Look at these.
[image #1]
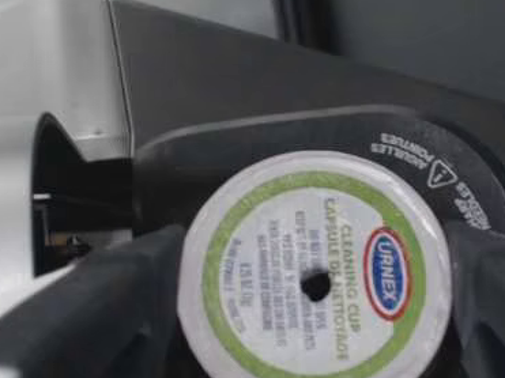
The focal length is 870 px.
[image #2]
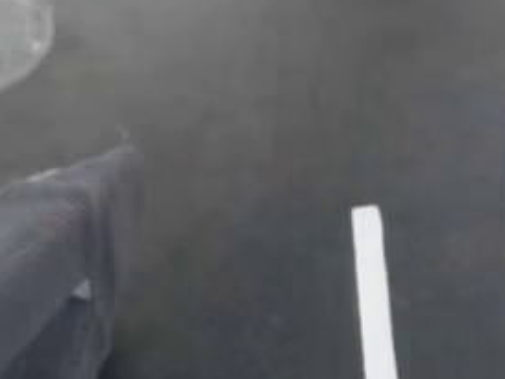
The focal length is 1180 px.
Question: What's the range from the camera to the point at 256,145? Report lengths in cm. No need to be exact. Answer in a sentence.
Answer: The range from the camera to the point at 256,145 is 43 centimetres.

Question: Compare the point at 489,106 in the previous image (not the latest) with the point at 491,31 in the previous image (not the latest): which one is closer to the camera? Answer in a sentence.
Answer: In the comparison between the point at 489,106 in the previous image (not the latest) and the point at 491,31 in the previous image (not the latest), the closer to the camera is the point at 489,106 in the previous image (not the latest).

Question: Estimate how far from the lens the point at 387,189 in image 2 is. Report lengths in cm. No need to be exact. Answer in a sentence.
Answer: The depth of the point at 387,189 in image 2 is 41 centimetres.

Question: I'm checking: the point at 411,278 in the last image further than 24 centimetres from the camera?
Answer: Yep.

